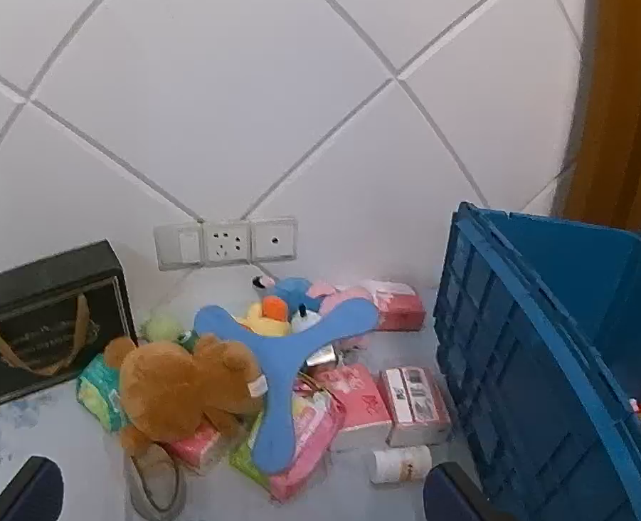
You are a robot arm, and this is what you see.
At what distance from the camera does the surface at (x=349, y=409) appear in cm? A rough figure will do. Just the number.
58
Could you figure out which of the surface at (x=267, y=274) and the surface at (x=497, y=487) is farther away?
surface at (x=267, y=274)
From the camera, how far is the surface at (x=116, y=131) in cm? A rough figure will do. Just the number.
63
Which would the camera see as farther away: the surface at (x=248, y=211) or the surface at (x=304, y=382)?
surface at (x=248, y=211)
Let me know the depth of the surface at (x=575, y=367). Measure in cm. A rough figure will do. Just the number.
33
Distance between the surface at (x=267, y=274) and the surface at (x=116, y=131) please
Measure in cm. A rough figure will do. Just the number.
39
